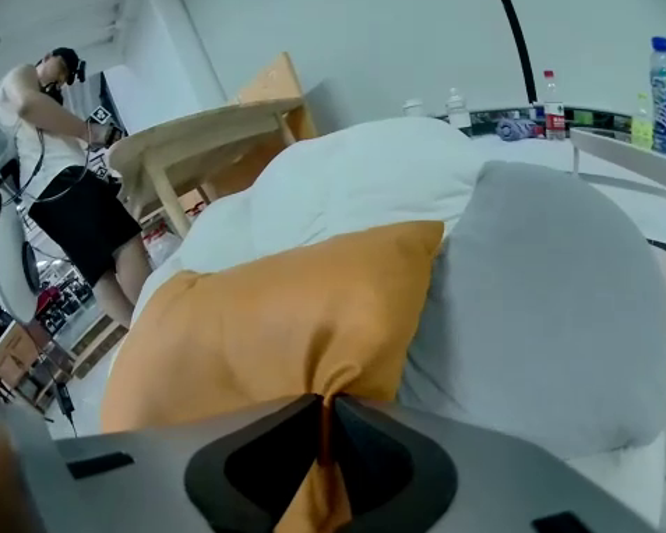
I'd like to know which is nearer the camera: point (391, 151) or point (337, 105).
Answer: point (391, 151)
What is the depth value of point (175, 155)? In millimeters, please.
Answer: about 533 mm
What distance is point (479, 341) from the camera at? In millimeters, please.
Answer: about 120 mm
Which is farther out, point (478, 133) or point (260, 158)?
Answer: point (260, 158)
